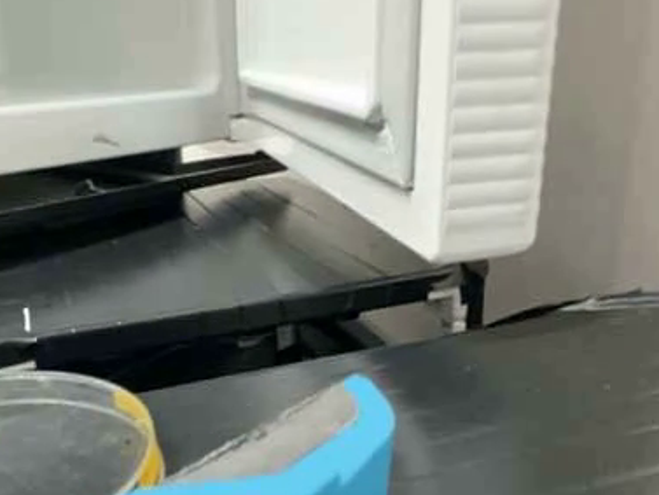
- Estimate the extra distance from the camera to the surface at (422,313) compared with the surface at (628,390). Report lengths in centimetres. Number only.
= 14.1
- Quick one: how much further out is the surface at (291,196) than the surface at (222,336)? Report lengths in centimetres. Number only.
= 19.4
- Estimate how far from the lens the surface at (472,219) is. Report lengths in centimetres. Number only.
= 24.3
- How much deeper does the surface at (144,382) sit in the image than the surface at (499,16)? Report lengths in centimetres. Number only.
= 8.2
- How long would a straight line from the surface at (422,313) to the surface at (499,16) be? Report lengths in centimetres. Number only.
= 16.7
